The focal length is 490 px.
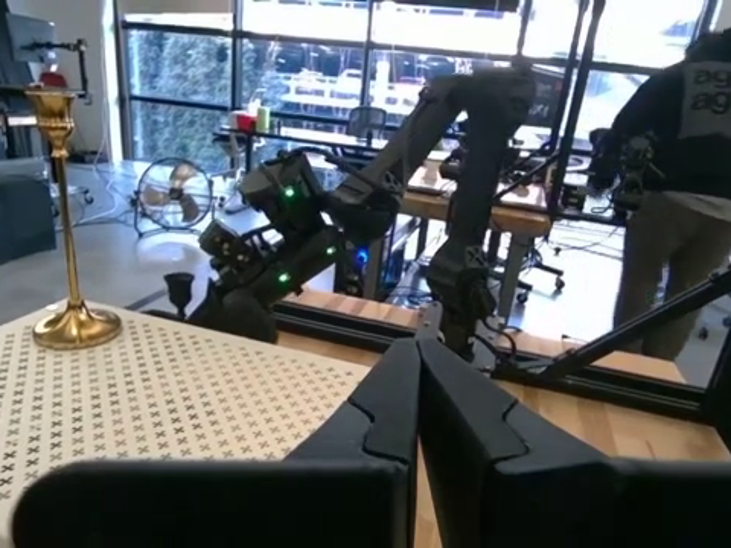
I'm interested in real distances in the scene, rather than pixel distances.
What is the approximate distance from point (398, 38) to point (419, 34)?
0.598ft

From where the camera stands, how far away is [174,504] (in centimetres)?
3.5

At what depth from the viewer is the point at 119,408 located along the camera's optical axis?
351 mm

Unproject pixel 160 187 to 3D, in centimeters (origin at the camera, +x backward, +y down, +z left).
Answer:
(-442.0, -76.7, 182.5)

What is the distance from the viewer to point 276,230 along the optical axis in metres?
0.527

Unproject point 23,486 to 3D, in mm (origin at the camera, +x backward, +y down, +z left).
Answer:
(-276, 120, 192)

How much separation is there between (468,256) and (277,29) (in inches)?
173.54

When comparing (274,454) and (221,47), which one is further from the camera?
(221,47)

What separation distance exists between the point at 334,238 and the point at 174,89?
501.9 cm

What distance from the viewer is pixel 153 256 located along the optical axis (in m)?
3.720

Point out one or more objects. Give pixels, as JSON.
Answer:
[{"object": "person", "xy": [713, 181]}]

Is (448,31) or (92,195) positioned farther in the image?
(92,195)

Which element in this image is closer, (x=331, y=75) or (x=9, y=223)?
(x=9, y=223)

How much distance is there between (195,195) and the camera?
4.475 meters

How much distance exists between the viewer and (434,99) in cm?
60.9

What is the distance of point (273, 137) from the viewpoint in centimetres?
469.2

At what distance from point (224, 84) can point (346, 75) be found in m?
1.226

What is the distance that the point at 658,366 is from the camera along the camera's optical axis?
81.5 cm
